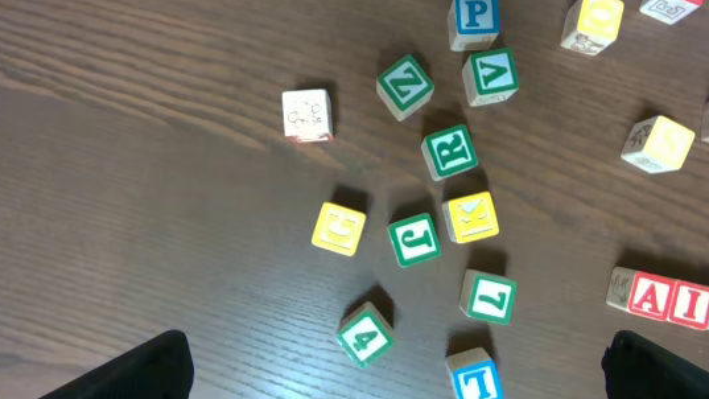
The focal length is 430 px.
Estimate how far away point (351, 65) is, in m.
0.323
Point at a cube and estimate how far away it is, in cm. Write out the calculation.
Pixel: (658, 145)
Opposite edges: (631, 132), (684, 158)
Apparent size = sqrt((684 - 631)^2 + (158 - 132)^2) = 59 px
Actual size: about 4.0 cm
Depth = focal length * actual size / apparent size = 430 * 4.0 / 59 = 29.2 cm
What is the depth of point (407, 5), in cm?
32.6
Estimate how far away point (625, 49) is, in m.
0.330
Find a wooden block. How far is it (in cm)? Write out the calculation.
Pixel: (473, 370)
Opposite edges: (452, 386), (498, 373)
Apparent size = sqrt((498 - 452)^2 + (386 - 373)^2) = 48 px
Actual size: about 3.2 cm
Depth = focal length * actual size / apparent size = 430 * 3.2 / 48 = 28.7 cm
